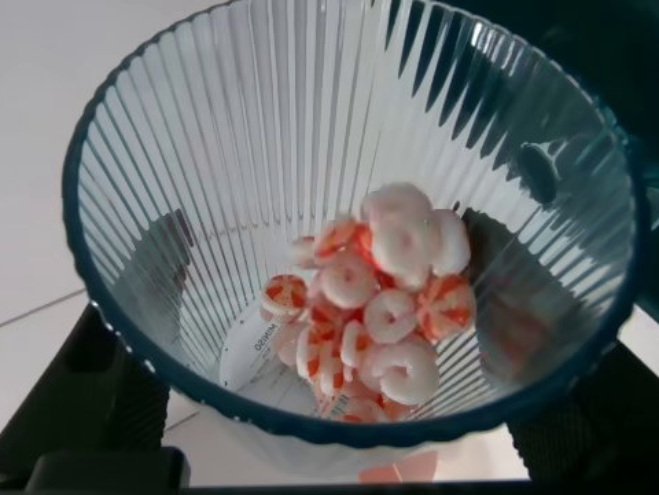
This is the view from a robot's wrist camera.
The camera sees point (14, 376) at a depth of 514 mm.
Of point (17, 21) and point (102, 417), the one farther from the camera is point (17, 21).
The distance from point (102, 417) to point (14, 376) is 589 mm.
